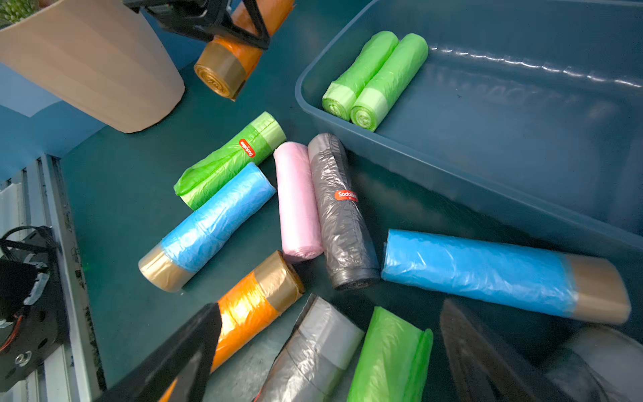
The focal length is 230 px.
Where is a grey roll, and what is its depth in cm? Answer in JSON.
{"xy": [313, 355], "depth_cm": 16.4}
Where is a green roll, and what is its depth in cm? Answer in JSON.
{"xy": [389, 359], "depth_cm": 15.6}
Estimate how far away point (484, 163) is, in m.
0.250
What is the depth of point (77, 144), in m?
0.479
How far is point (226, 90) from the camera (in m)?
0.234
